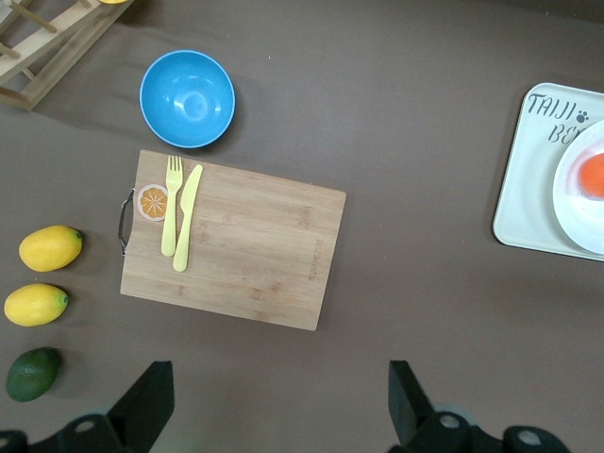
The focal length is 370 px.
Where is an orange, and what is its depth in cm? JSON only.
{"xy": [152, 200], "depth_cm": 57.6}
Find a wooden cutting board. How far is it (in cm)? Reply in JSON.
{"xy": [265, 230], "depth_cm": 58.7}
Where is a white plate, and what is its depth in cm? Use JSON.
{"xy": [579, 211], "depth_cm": 61.1}
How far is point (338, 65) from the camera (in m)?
0.571
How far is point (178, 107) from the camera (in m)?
0.557
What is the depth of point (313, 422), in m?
0.651
